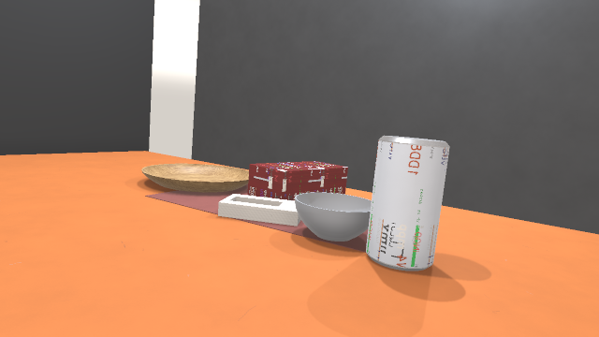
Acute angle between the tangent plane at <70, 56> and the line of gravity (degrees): 0
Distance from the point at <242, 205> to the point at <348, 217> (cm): 14.8
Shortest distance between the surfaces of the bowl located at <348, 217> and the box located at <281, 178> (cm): 8.6
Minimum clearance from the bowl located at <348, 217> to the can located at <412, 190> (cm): 0.4
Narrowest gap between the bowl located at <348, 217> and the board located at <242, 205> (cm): 0.8
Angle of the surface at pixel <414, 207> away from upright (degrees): 0
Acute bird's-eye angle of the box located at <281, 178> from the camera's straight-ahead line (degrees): 40
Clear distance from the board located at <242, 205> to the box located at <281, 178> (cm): 2.8
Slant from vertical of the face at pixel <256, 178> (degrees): 0
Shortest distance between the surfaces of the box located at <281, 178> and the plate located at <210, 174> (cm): 2.3
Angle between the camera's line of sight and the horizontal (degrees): 7
